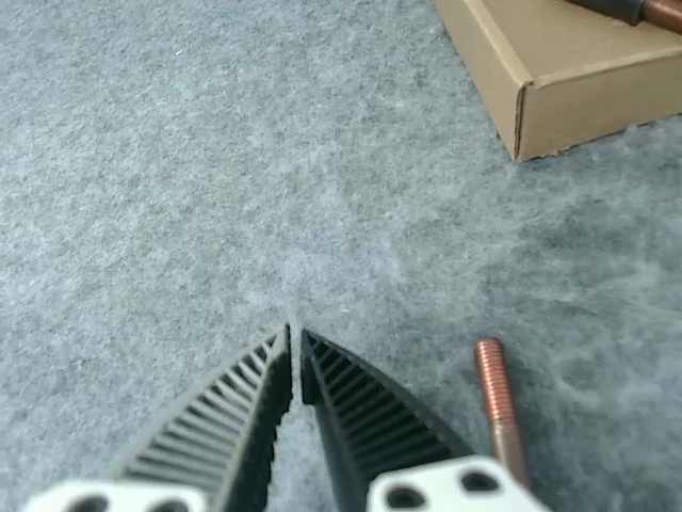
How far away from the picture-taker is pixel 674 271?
0.505ft

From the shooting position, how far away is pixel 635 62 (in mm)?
144

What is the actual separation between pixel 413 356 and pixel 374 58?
14.3cm

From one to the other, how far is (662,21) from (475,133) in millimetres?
87

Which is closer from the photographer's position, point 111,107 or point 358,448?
point 358,448

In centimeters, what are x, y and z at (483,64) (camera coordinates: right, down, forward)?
(5.3, -7.2, 18.1)

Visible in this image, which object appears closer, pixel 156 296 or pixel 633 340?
pixel 633 340

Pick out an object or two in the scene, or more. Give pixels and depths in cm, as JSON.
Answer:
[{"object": "box", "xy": [554, 75], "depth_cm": 14.7}, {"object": "bolt", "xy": [499, 400], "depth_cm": 14.4}]

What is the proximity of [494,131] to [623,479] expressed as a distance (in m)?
0.127

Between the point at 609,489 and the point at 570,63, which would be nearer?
the point at 609,489

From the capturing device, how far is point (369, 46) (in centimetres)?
23.1

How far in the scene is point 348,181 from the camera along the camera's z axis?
0.197 meters

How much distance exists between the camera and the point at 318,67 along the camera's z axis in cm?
23.5

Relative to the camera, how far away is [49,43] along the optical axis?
304mm

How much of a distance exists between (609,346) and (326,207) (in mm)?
110

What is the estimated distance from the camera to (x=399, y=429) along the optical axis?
89 mm

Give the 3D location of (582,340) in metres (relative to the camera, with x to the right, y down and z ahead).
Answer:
(0.076, 0.026, 0.151)

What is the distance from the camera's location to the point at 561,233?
16.7cm
